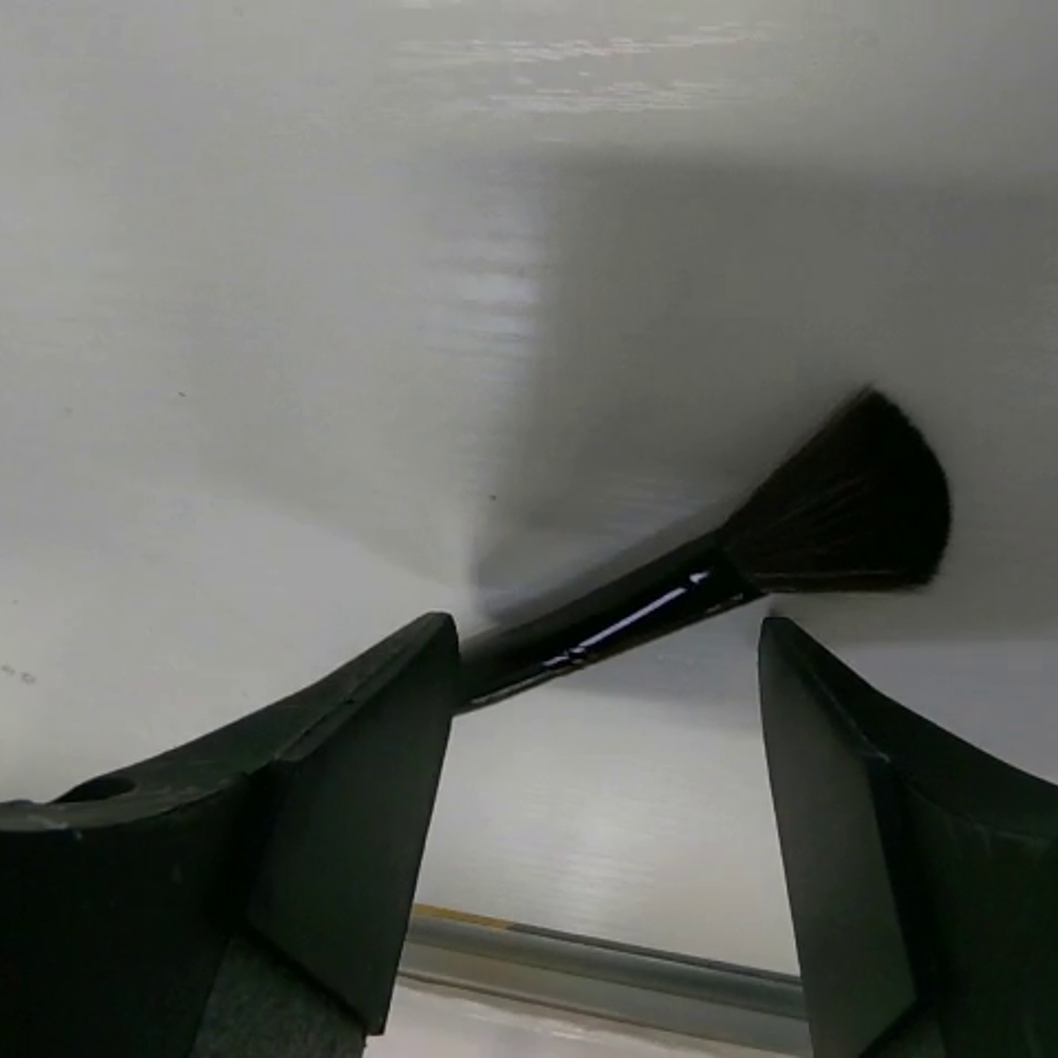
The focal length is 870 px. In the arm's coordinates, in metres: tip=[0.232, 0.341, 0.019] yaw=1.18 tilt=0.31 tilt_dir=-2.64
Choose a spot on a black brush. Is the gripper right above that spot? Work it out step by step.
Black brush: at (840, 519)
Going straight down, the gripper lands at: (607, 626)
Offset right in the image ≈ 0.036 m
Offset up in the image ≈ 0.030 m
Image right, in the arm's axes = (cos(yaw), sin(yaw)) = (cos(1.18), sin(1.18)) = (0.381, 0.925)
Image up, in the arm's axes = (-sin(yaw), cos(yaw)) = (-0.925, 0.381)
Move = offset right * image right + offset up * image up = 0.036 * (0.381, 0.925) + 0.030 * (-0.925, 0.381) = (-0.014, 0.045) m
Target = tip + move = (0.232, 0.341) + (-0.014, 0.045) = (0.218, 0.386) m
Length of the move = sqrt((-0.014)^2 + 0.045^2) = 0.047 m
Lined up (within 0.02 m)? 0.047 >= 0.02, so no
